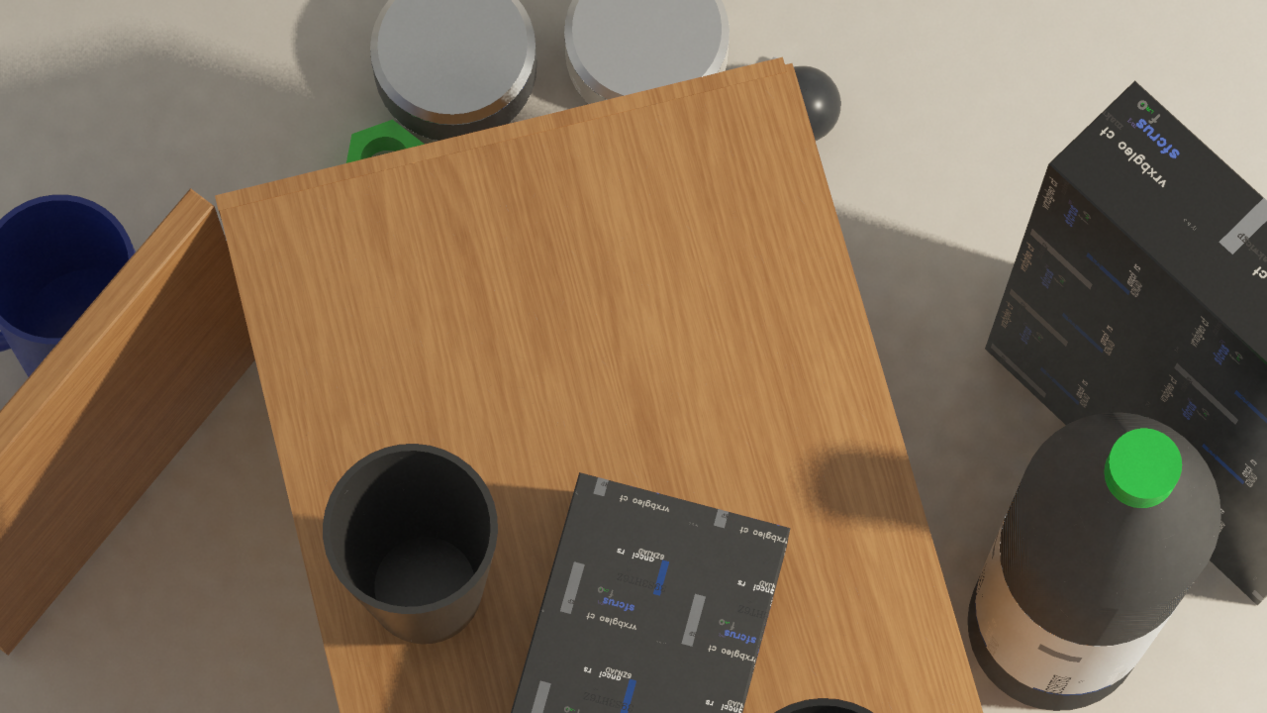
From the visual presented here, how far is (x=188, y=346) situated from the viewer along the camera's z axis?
1.640 m

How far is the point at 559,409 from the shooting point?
4.964 ft

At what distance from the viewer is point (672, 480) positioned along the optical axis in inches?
59.21

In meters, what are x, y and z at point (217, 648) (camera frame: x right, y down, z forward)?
(-0.207, 0.145, 1.712)

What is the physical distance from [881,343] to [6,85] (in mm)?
475

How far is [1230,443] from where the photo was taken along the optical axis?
157.2 centimetres

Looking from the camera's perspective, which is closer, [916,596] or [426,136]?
[916,596]

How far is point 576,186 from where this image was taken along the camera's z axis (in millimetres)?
1543

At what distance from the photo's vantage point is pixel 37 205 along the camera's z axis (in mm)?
1664

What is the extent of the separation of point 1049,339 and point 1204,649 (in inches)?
7.13

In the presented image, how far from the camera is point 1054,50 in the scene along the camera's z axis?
1804 mm

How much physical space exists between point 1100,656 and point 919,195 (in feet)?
1.010

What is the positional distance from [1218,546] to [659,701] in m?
0.380

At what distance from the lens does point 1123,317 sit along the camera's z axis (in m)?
1.559

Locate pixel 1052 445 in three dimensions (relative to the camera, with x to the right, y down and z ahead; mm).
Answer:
(182, 38, 1493)

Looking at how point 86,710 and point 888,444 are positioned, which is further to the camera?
point 86,710

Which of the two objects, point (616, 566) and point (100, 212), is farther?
point (100, 212)
